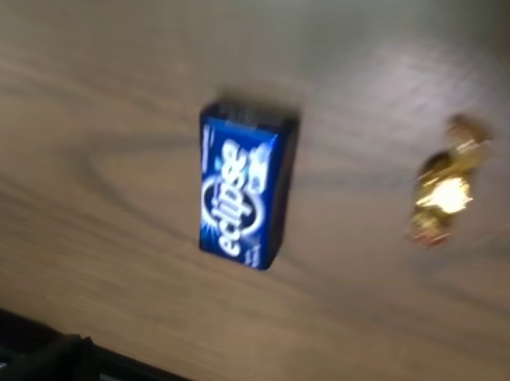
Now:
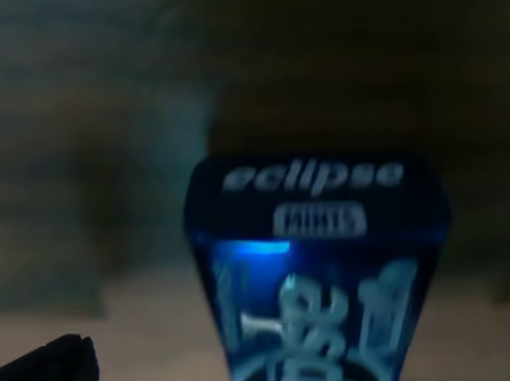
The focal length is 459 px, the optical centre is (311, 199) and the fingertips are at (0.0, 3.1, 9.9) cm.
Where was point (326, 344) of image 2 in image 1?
[236, 179]
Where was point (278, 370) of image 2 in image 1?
[218, 188]
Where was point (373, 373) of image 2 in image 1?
[254, 202]
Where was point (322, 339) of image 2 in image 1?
[235, 176]
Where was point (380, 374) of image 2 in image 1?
[257, 204]
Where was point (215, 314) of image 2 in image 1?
[201, 152]
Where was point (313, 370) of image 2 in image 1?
[231, 192]
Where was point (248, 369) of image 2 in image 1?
[208, 182]
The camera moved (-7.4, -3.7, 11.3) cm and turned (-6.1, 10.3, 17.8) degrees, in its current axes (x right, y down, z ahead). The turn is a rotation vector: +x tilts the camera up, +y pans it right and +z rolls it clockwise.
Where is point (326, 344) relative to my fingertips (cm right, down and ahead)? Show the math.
Same point in image 1: (236, 179)
Lens distortion: small
Without the rotation = (236, 179) rotated by (6.1, -10.3, -17.8) degrees = (138, 167)
Disparity in x = 138 − 326 = -188 px
Pixels from centre = 138 − 311 = -173 px
Depth = (focal length × move right − pixels from centre × move ahead) ÷ disparity = (459 × (-7.4) − (-173) × 11.3) ÷ (-188) = (-3396.6 − (-1954.9)) ÷ (-188) = -1441.7 ÷ (-188) = 7.7 cm
Right of the camera = (x − centre x) × depth ÷ focal length = (326 − 311) × 7.7 ÷ 459 = 0.3 cm
Down from the camera = (y − centre y) × depth ÷ focal length = (344 − 199) × 7.7 ÷ 459 = 2.4 cm
Offset = (right, down, depth) − fingertips = (0.3, 2.4, 7.7) − (0.0, 3.1, 9.9) = (0.3, -0.7, -2.2) cm
Would the fingertips close on that exact spot? maybe
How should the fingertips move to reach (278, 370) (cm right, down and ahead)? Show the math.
Same point in image 1: (218, 188)
Lens distortion: small
Without the rotation = (218, 188) rotated by (6.1, -10.3, -17.8) degrees = (122, 182)
Disparity in y = 182 − 370 = -188 px
Pixels from centre = 182 − 199 = -17 px
Depth = (focal length × move down − pixels from centre × move ahead) ÷ disparity = (459 × (-3.7) − (-17) × 11.3) ÷ (-188) = (-1698.3 − (-192.1)) ÷ (-188) = -1506.2 ÷ (-188) = 8.0 cm
Right of the camera = (x − centre x) × depth ÷ focal length = (278 − 311) × 8.0 ÷ 459 = -0.6 cm
Down from the camera = (y − centre y) × depth ÷ focal length = (370 − 199) × 8.0 ÷ 459 = 3.0 cm
Offset = (right, down, depth) − fingertips = (-0.6, 3.0, 8.0) − (0.0, 3.1, 9.9) = (-0.6, -0.1, -1.9) cm
Would the fingertips close on that exact spot? yes
